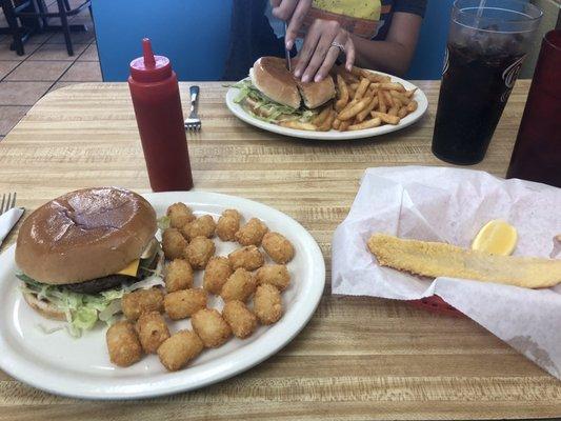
(1) If you measured the white round plate at (332,133) with a tape, what would you get along its longest side? [millimetres] Reply in plain English.
Solution: The overall length of the white round plate at (332,133) works out to 256 millimetres.
(2) Is the width of the fried tater tot pile at (195,297) above 50 millimetres? Return a boolean.
Solution: True
(3) I need the width of the red ketchup bottle at (160,121). [millimetres] Reply in plain English.
Solution: For the red ketchup bottle at (160,121), the width is 49 millimetres.
(4) real length of the fried tater tot pile at (195,297)? [millimetres] Reply in plain English.
Solution: From one end to the other, the fried tater tot pile at (195,297) is roughly 201 millimetres.
(5) What's the depth of the white round plate at (332,133) in this frame? [millimetres] Reply in plain English.
Solution: The distance from the camera to the white round plate at (332,133) is 992 millimetres.
(6) the depth at the fried tater tot pile at (195,297)? [millimetres] Reply in plain English.
Solution: In this image, the depth of the fried tater tot pile at (195,297) is roughly 707 millimetres.
